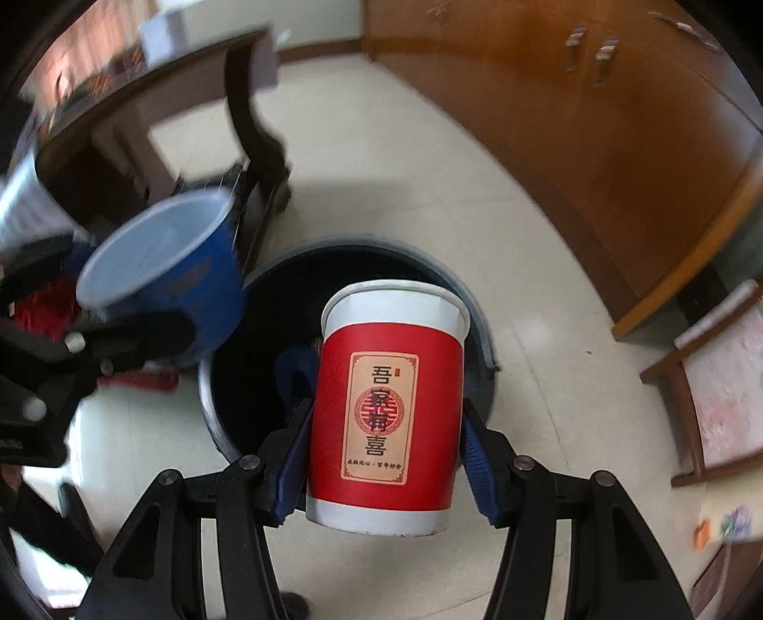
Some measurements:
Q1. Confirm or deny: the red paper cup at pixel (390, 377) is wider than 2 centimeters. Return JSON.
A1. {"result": true}

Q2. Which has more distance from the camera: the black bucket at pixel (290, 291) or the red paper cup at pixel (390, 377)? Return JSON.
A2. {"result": "black bucket"}

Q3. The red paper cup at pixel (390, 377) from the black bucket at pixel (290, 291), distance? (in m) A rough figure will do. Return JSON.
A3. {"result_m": 0.23}

